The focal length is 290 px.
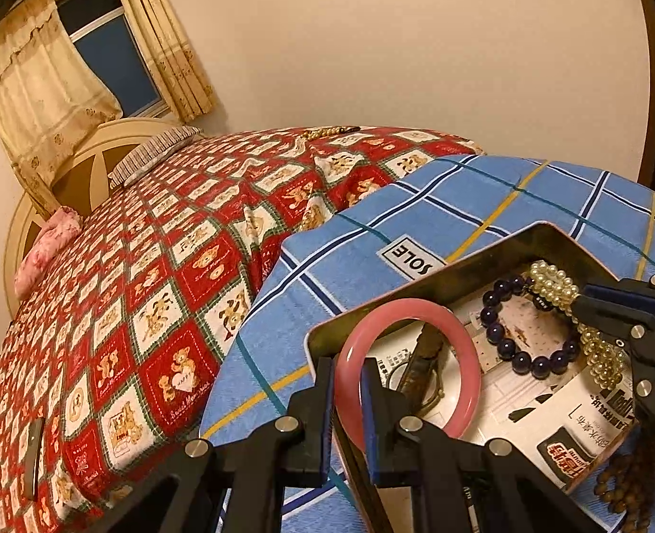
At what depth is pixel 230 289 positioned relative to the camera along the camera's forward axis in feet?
0.980

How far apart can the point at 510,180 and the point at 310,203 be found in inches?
8.91

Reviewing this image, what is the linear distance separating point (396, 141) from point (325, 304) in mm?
341

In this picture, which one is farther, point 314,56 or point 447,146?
point 314,56

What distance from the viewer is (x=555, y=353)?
0.132 meters

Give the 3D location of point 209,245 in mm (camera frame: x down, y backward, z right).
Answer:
(-30, -362, -154)

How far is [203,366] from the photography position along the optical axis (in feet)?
0.805

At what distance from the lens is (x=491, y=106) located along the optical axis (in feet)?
2.486

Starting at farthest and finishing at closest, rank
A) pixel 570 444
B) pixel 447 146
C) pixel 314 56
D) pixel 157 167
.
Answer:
pixel 157 167, pixel 314 56, pixel 447 146, pixel 570 444

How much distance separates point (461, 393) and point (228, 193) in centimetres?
47.3

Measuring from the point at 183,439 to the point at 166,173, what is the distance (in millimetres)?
1114

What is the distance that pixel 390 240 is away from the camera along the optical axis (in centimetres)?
24.4

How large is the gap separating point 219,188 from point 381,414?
0.571 m

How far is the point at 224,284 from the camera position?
1.002 feet

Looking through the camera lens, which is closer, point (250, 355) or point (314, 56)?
point (250, 355)

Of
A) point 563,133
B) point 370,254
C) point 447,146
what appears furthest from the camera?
point 563,133

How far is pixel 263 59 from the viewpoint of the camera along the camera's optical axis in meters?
1.274

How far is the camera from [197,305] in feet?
0.964

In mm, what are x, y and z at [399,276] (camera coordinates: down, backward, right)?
(7, -217, 54)

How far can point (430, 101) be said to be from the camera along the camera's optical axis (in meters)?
0.911

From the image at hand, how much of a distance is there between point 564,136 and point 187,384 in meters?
1.092

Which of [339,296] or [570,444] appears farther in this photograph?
[339,296]

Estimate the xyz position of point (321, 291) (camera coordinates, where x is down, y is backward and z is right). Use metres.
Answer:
(0.019, -0.227, -0.005)
